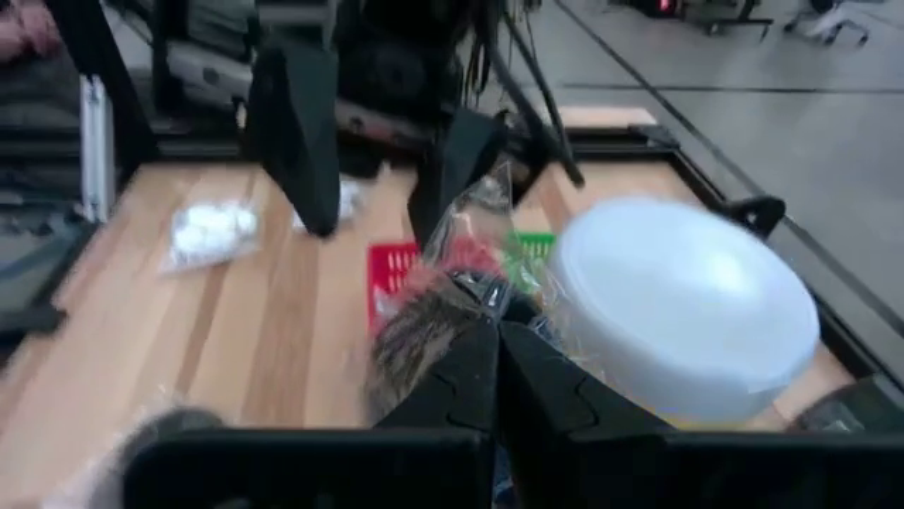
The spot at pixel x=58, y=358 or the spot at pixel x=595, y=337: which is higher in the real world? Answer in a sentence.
It's the spot at pixel x=595, y=337.

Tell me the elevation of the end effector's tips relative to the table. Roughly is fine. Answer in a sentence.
I'd estimate 25 cm.

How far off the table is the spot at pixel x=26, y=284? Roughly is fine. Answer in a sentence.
It's 0 cm up.

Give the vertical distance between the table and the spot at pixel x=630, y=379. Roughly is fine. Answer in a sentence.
It's 20 cm up.

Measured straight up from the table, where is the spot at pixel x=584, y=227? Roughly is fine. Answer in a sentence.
Its height is 21 cm.

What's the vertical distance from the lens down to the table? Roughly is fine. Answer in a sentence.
It's 34 cm up.

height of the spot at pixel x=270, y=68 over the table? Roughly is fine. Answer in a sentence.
Its height is 27 cm.

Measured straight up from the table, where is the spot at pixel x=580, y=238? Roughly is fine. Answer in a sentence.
Its height is 21 cm.

